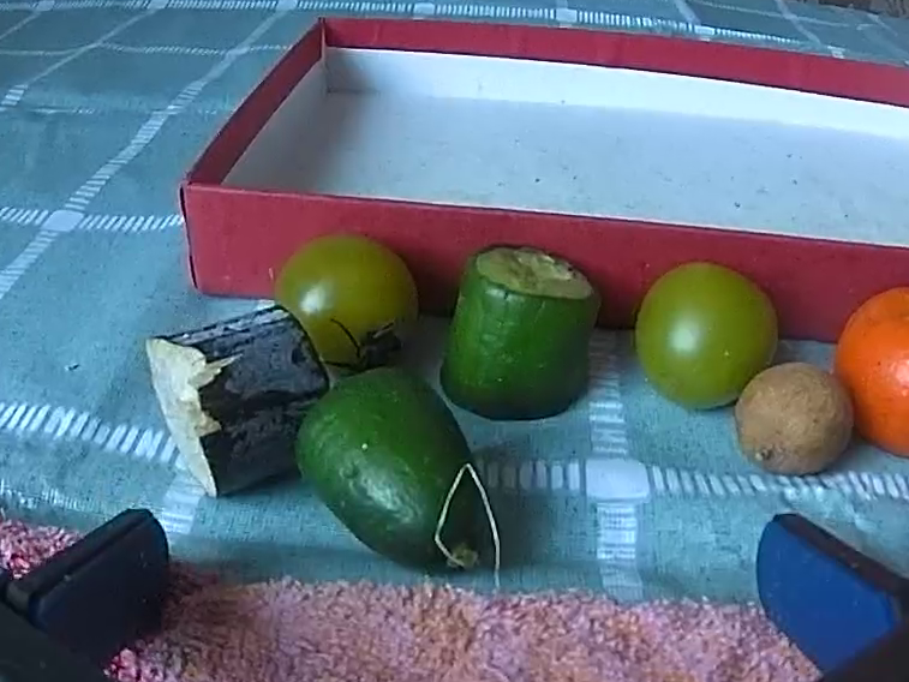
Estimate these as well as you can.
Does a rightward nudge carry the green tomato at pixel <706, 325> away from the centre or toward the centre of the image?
away from the centre
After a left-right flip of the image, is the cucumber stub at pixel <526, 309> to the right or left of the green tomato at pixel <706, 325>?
right
